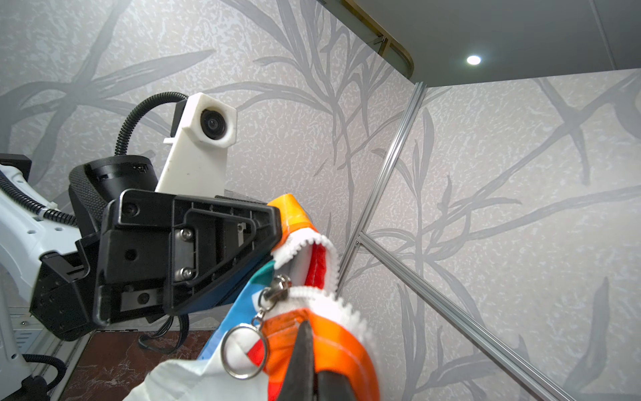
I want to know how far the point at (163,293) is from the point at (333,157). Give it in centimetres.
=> roughly 67.6 cm
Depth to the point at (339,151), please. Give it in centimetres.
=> roughly 76.5 cm
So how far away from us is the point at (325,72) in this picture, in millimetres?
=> roughly 663 mm
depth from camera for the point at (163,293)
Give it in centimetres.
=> roughly 13.4 cm
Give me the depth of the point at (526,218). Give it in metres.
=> roughly 0.496 m
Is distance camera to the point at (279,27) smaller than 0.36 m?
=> no
